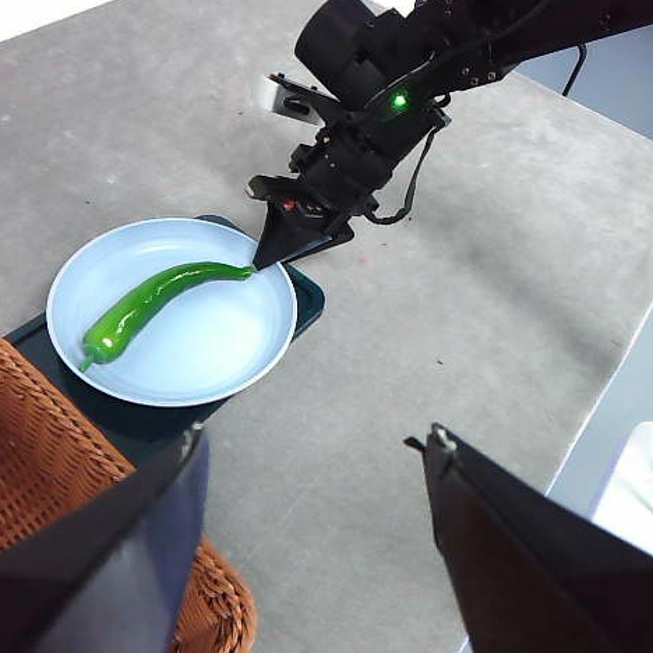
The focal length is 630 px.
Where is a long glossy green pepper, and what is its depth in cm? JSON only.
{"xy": [108, 338], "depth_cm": 49.7}
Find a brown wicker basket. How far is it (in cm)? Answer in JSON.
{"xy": [46, 461], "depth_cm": 42.8}
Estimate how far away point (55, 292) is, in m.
0.512
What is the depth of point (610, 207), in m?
0.748
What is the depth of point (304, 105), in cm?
51.1
